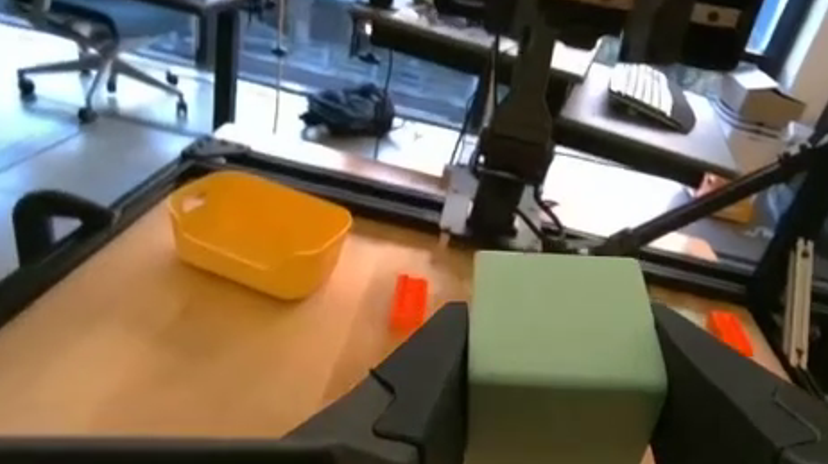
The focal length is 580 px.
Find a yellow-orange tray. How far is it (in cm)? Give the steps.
Location: (258, 233)
Opposite edges: (171, 200), (335, 262)
Size in the image = sqrt((335 - 171)**2 + (262 - 200)**2) = 175 px
Physical size ~ 16.7 cm
Distance = focal length * physical size / size in the image = 580 * 16.7 / 175 = 55.3 cm
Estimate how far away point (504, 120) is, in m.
0.68
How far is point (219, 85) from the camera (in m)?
2.18
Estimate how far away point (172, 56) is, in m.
3.21
